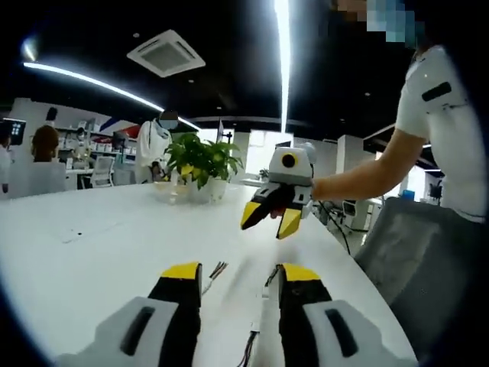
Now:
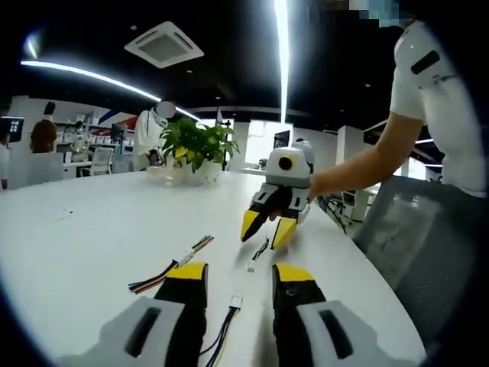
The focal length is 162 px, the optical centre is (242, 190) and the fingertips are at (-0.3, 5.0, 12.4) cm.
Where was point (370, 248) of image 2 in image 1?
[370, 267]
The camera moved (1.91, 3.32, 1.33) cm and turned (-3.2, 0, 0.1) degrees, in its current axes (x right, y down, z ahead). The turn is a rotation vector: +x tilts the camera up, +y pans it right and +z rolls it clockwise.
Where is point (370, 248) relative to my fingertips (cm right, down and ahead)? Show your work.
In image 1: (370, 267)
Lens distortion: too large to triangulate
Depth: about 21.6 cm
Right of the camera: about 24.2 cm
Down from the camera: about 11.0 cm
From the fingertips = (right, down, depth) - fingertips = (24.2, 11.0, 21.6) - (-0.3, 5.0, 12.4) = (24.5, 6.0, 9.2) cm
Between the fingers? no
